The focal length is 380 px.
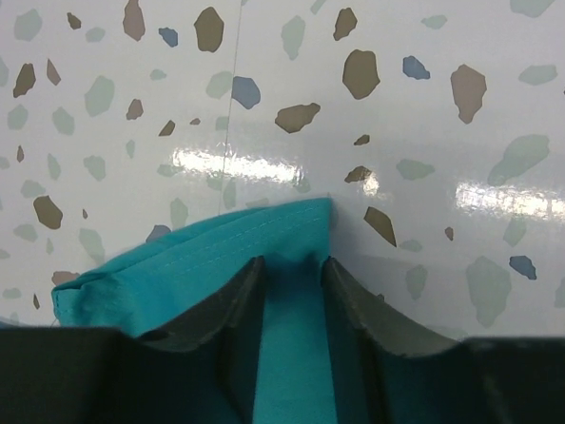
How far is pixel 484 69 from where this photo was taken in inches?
5.25

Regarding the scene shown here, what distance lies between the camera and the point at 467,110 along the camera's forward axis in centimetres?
13.6

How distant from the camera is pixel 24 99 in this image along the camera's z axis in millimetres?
203

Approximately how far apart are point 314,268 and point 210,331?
8.1 cm

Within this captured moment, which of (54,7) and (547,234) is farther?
(54,7)

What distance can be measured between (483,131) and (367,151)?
0.141ft

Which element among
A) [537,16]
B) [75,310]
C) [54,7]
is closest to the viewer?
[537,16]

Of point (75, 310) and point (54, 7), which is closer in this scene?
point (75, 310)

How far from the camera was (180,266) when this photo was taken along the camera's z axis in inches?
6.49

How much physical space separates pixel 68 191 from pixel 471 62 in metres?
0.197

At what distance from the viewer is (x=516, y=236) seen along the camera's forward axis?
0.134m

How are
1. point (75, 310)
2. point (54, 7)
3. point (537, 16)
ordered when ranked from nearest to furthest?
point (537, 16)
point (75, 310)
point (54, 7)

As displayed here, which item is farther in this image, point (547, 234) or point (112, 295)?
point (112, 295)

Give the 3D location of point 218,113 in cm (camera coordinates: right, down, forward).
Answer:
(-2.8, -4.4, 16.8)

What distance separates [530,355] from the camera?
31 mm

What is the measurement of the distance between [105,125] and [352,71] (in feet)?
0.402

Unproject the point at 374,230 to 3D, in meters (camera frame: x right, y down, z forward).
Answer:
(0.037, 0.008, 0.150)

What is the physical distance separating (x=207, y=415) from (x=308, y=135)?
11.7 cm

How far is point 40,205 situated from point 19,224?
2.0 centimetres

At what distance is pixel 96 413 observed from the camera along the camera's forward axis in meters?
0.031

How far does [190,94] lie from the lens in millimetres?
171

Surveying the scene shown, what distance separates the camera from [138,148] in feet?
0.599

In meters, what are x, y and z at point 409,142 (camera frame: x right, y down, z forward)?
(0.049, -0.027, 0.143)
